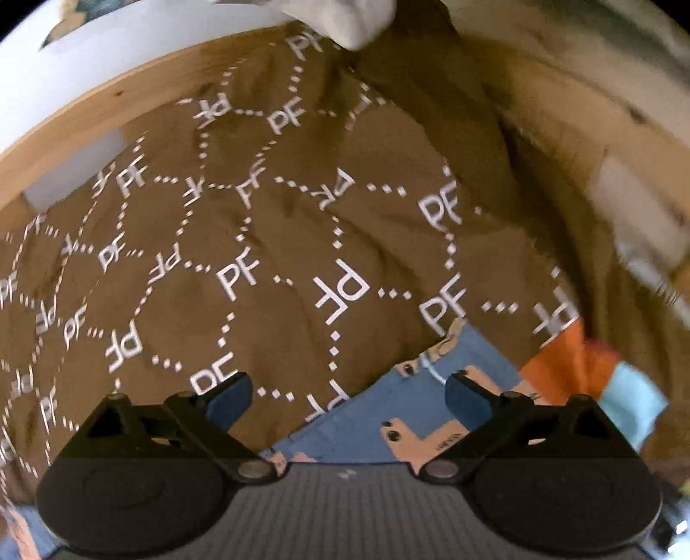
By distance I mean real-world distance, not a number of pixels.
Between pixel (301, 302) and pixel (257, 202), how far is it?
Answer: 7.5 cm
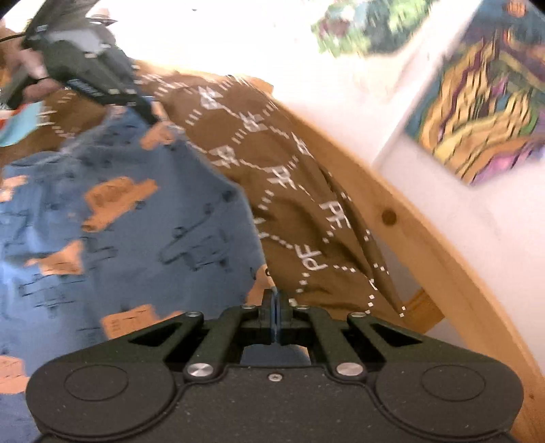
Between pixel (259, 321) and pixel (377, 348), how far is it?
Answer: 4.8 cm
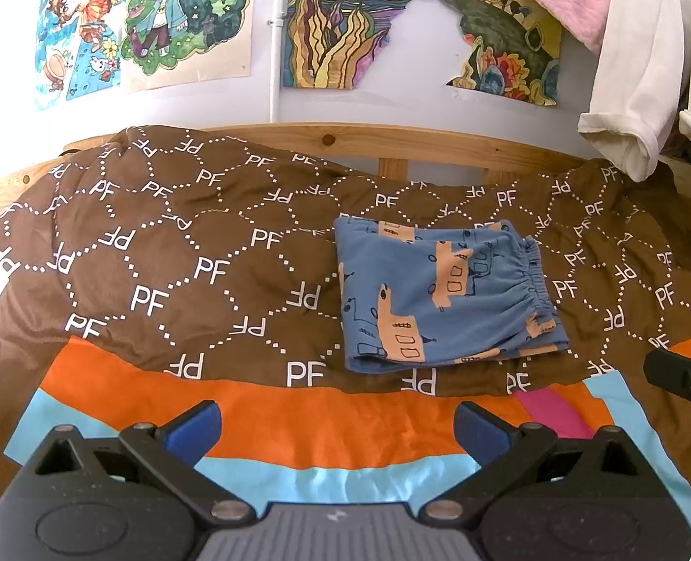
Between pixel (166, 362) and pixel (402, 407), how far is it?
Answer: 20.0 cm
